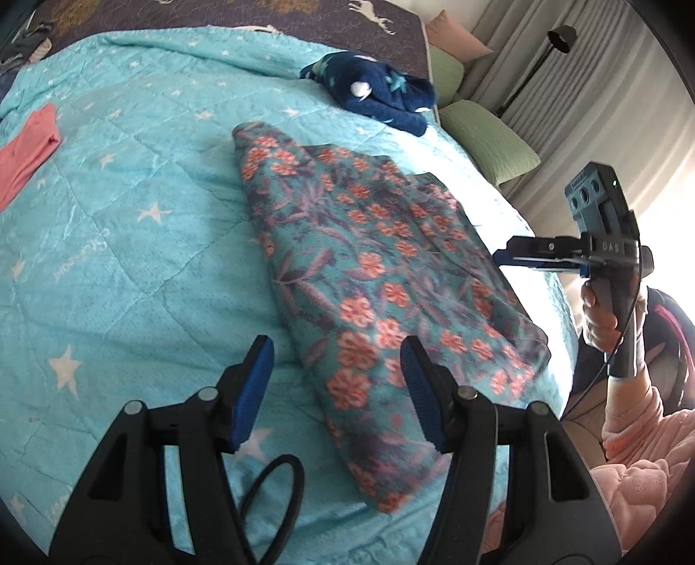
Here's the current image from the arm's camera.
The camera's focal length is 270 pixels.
The navy star-patterned garment at pixel (373,88) — depth? Roughly is fine. Reply in plain English.

About 370 mm.

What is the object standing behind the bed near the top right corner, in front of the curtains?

It is a black lamp on a thin stand.

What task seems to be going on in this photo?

Handling or folding clothes on a bed

Between the floral garment at pixel (373,278) and the surface at (150,85), how far is it? Roughly is fine. Reply in plain English.

The distance is about 476 mm.

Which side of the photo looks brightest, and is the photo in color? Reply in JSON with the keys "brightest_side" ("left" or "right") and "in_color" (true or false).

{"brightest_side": "right", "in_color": true}

Using depth, how far is the turquoise star-printed quilt at pixel (130,225) from the navy star-patterned garment at pixel (373,88)? Roughly is fine. Reply in plain English.

It's about 416 mm.

